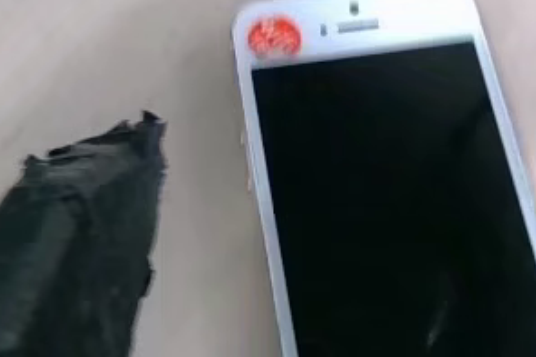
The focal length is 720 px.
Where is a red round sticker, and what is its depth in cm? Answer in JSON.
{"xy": [274, 38], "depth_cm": 15.8}
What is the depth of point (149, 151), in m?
0.093
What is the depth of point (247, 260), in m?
0.139
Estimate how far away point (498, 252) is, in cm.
14.3
